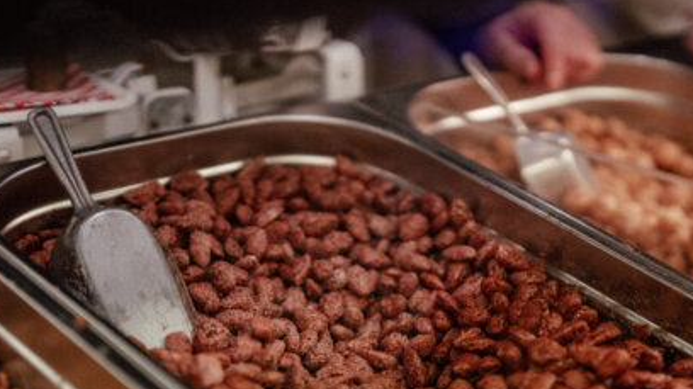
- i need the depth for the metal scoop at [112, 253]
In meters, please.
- The metal scoop at [112, 253] lies at roughly 0.879 metres from the camera.
